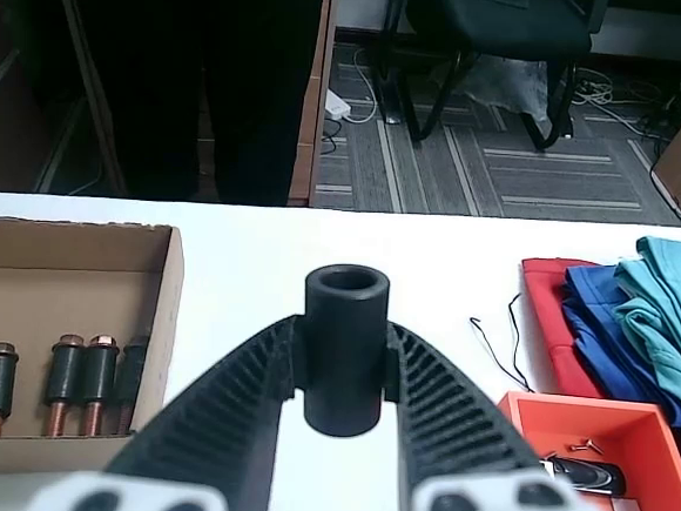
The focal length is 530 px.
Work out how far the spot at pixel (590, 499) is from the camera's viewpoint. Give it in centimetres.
approx. 32.7 cm
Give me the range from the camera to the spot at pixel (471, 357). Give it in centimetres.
approx. 39.1 cm
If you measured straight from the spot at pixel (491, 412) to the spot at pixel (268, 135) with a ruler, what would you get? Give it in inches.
approx. 34.4 in
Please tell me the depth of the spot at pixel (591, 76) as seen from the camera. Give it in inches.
approx. 77.9 in
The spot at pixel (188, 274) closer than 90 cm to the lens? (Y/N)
Y
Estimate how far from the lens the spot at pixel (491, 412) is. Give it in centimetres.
approx. 9.9 cm
